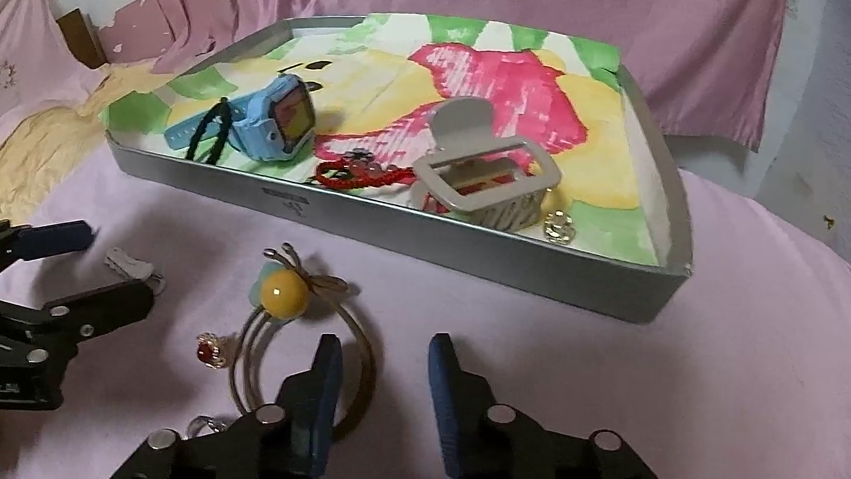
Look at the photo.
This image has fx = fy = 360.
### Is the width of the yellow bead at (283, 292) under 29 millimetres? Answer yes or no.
yes

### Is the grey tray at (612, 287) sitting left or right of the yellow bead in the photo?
right

